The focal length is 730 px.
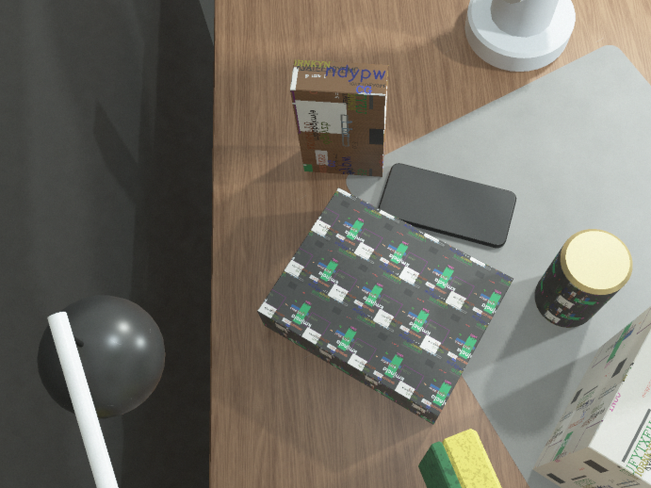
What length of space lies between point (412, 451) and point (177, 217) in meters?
0.576

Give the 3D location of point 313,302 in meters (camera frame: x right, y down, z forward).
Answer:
(-0.013, 0.061, 0.746)

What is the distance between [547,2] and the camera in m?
0.827

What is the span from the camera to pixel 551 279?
71.7cm

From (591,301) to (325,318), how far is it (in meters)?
0.258

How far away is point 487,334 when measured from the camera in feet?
2.561

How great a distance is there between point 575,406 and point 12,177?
54.9cm

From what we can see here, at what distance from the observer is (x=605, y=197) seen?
2.733ft

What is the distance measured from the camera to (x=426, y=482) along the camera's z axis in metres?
0.449

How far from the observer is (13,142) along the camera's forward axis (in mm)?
591

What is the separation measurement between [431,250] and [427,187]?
0.109 m

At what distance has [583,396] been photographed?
27.07 inches

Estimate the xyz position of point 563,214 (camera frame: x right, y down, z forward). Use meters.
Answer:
(0.271, -0.034, 0.828)

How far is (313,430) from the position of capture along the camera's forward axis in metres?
0.753

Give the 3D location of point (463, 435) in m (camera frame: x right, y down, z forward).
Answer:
(0.070, 0.096, 0.364)

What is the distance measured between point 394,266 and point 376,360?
102 millimetres

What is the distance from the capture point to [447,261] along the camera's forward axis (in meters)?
0.755

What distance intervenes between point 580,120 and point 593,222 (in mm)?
134
